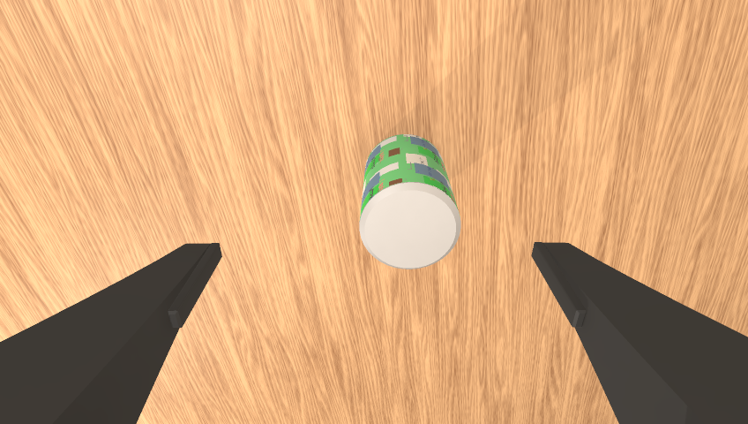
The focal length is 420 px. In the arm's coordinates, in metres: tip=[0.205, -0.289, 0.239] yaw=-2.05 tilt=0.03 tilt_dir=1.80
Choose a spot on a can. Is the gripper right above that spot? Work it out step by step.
Can: at (407, 204)
Where the gripper would land: (382, 61)
Gap right in the image ≈ 0.018 m
Gap up in the image ≈ -0.076 m
Image right, in the arm's axes = (cos(yaw), sin(yaw)) = (cos(-2.05), sin(-2.05)) = (-0.461, -0.887)
Image up, in the arm's axes = (-sin(yaw), cos(yaw)) = (0.887, -0.461)
Move = gap right × image right + gap up × image up = 0.018 × (-0.461, -0.887) + (-0.076) × (0.887, -0.461) = (-0.076, 0.019) m
New position = tip + move = (0.205, -0.289) + (-0.076, 0.019) = (0.129, -0.270) m
Length of the move = √((-0.076)² + 0.019²) = 0.078 m
Lined up (within 0.02 m)? 0.078 ≥ 0.02, so no
